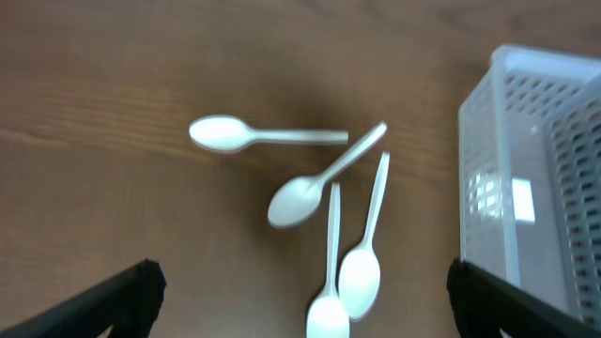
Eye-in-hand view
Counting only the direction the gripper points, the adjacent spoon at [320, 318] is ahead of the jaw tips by 114 mm.
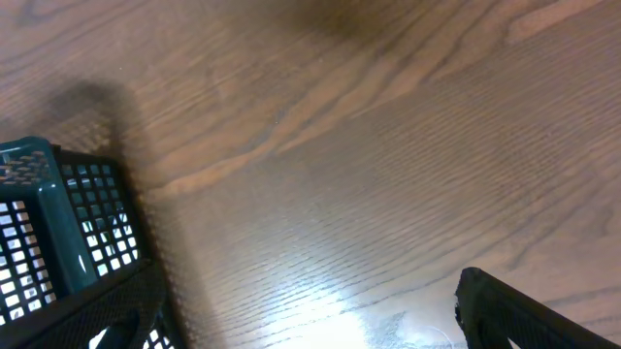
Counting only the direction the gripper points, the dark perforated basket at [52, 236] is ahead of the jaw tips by 190 mm.
